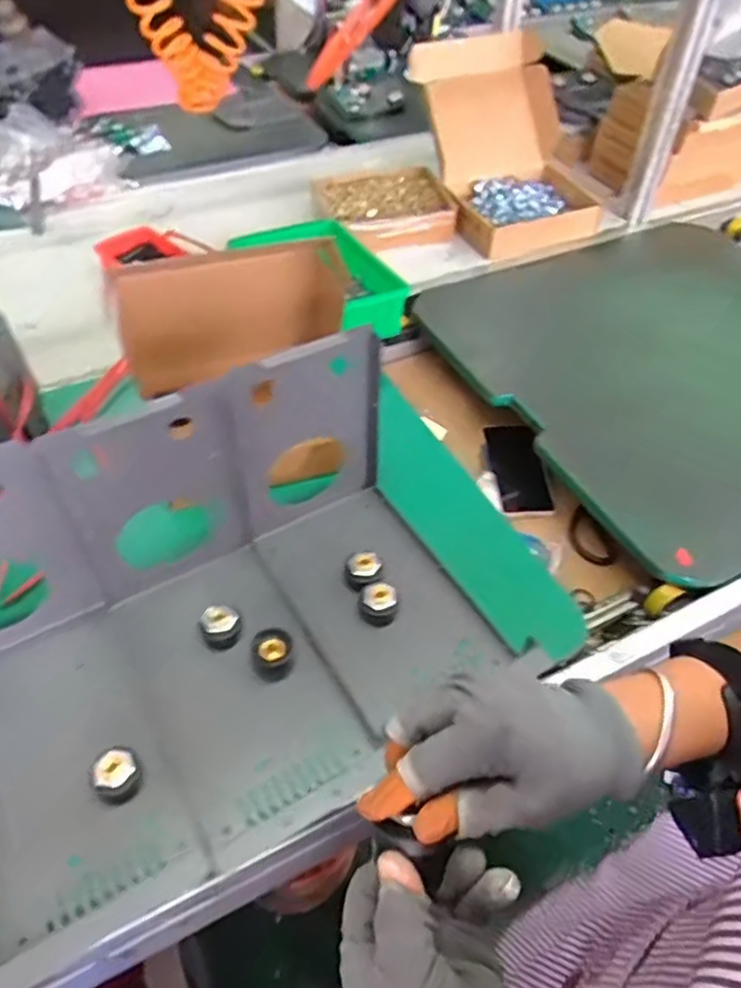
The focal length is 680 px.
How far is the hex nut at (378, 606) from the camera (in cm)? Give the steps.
Opposite edges: (379, 581), (378, 627)
Actual span: about 4.3 cm
Span in the image = sqrt((379 - 378)^2 + (627 - 581)^2) = 46 px
Depth = focal length * actual span / span in the image = 680 * 4.3 / 46 = 63.6 cm
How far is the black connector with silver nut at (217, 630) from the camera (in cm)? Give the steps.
Opposite edges: (220, 605), (220, 650)
Actual span: about 4.2 cm
Span in the image = 650 - 605 = 45 px
Depth = focal length * actual span / span in the image = 680 * 4.2 / 45 = 63.5 cm
